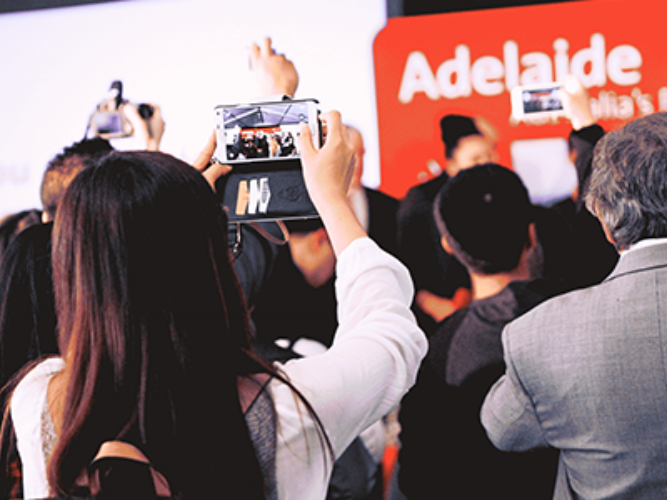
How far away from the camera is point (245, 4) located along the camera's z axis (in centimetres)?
300

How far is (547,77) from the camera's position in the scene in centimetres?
275

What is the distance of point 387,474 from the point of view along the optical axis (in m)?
2.71

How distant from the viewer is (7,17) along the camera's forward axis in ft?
9.95

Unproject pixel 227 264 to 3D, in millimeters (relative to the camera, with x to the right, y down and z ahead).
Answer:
(-129, 17, 967)

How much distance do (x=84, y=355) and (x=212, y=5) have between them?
2348mm

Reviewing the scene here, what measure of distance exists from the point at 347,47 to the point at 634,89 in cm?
98

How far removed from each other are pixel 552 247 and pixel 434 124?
57 centimetres

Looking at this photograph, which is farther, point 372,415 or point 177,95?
point 177,95

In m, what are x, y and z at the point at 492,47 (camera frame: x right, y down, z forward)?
(0.54, -0.69, 2.77)

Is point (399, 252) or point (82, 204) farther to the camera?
point (399, 252)

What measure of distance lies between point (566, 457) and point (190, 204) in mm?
927

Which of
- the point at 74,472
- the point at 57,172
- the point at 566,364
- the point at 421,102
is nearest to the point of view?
the point at 74,472

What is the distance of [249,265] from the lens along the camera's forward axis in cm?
219

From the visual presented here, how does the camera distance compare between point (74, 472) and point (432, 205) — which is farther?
point (432, 205)

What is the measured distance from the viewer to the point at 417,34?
2789mm

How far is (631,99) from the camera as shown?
2732 mm

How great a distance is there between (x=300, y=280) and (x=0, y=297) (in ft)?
5.10

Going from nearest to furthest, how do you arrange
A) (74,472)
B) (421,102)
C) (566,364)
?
(74,472) → (566,364) → (421,102)

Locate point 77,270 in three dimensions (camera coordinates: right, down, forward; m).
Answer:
(-0.30, 0.02, 0.91)

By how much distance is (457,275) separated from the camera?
279cm

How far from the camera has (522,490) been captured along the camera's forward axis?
2071 millimetres

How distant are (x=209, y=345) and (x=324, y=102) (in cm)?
209
